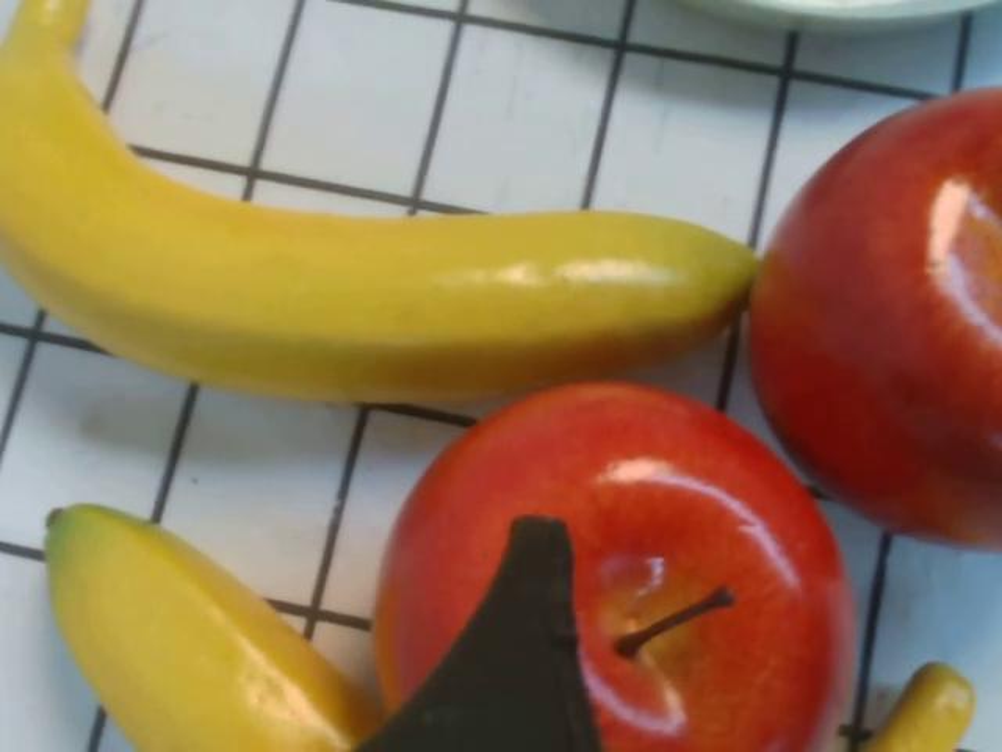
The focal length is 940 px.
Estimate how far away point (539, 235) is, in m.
0.19
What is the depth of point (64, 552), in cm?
19.1
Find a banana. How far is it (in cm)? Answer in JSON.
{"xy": [213, 290], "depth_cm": 18.7}
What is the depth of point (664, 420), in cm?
15.5
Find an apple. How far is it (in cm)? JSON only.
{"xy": [714, 614], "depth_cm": 14.3}
